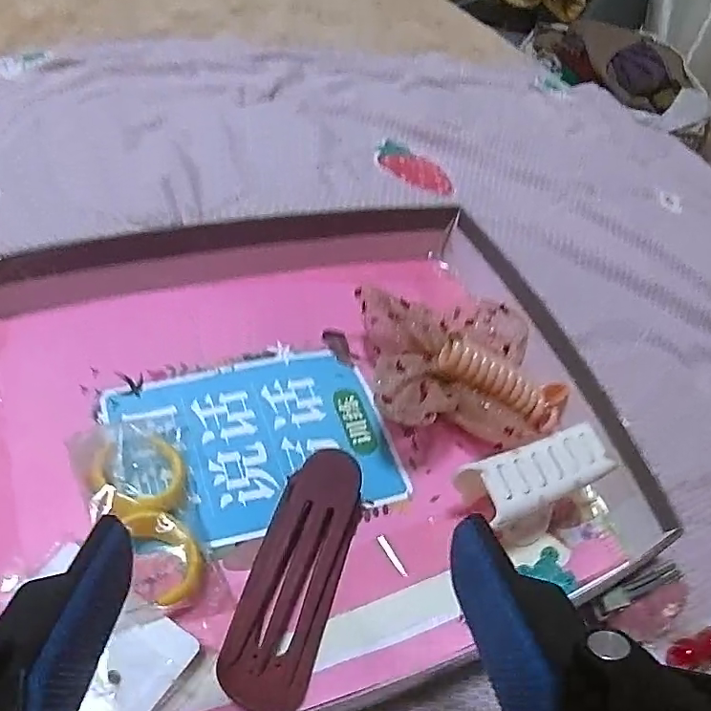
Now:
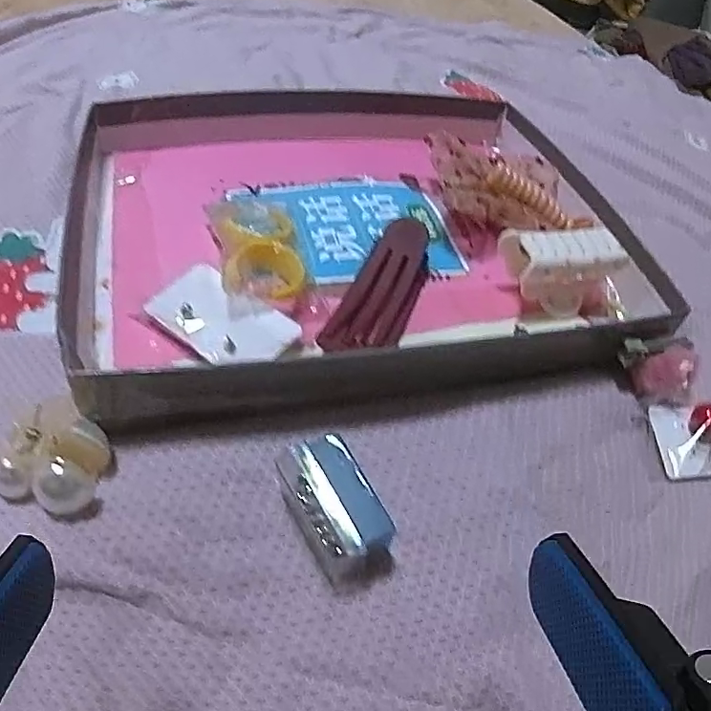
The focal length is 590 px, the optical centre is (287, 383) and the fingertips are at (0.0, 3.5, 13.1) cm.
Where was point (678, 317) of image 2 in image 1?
[670, 539]
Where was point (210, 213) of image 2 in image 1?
[77, 457]
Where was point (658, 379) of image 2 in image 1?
[637, 625]
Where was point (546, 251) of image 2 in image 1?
[515, 490]
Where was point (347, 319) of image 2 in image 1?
[254, 624]
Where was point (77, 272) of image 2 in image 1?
out of view
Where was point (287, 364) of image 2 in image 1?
out of view
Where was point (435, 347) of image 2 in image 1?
[367, 687]
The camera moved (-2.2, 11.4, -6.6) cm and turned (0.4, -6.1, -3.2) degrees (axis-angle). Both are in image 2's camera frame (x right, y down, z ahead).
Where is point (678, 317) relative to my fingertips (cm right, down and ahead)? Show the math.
Match in image 1: (670, 539)
Lens distortion: too large to triangulate
Estimated depth ≈ 25.4 cm
Right of the camera ≈ 20.2 cm
Down from the camera ≈ -3.4 cm
Offset = (right, down, depth) - fingertips = (20.2, -3.4, 25.4) - (0.0, 3.5, 13.1) = (20.2, -6.9, 12.3) cm
Is that point where the fingertips would close? no
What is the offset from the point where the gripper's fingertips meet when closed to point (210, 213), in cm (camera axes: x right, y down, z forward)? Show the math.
Match in image 1: (77, 457)
Lens distortion: small
Corrected for the turn = (77, 457) rotated by (-0.4, 6.1, 3.2) degrees = (142, 449)
Shift in y = 449 - 213 = 236 px
Pixels from centre = 449 - 383 = 66 px
Depth = (focal length × move down - pixels from centre × move ahead) / shift = (590 × 11.4 - 66 × (-6.6)) / 236 = (6726 - (-435.6)) / 236 = 7161.6 / 236 = 30.3 cm
Right of the camera ≈ -4.1 cm
Down from the camera ≈ -9.1 cm
Offset = (right, down, depth) - fingertips = (-4.1, -9.1, 30.3) - (0.0, 3.5, 13.1) = (-4.1, -12.6, 17.2) cm
Is that point where the fingertips would close? no
